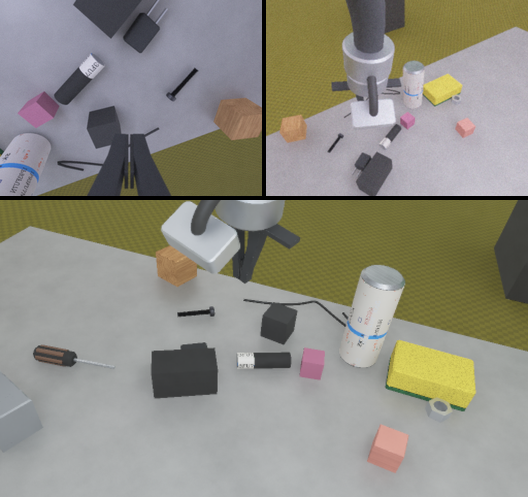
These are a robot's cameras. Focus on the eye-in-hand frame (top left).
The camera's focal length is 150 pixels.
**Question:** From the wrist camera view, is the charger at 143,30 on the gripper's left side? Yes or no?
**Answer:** no

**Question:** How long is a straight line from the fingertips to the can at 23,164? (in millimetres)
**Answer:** 155 millimetres

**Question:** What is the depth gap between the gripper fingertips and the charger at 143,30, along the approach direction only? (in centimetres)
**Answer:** 9.0 centimetres

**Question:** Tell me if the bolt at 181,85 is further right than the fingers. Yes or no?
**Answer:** yes

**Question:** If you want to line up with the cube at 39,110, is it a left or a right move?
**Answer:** left

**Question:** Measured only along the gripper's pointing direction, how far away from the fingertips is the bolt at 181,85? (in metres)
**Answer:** 0.117 metres

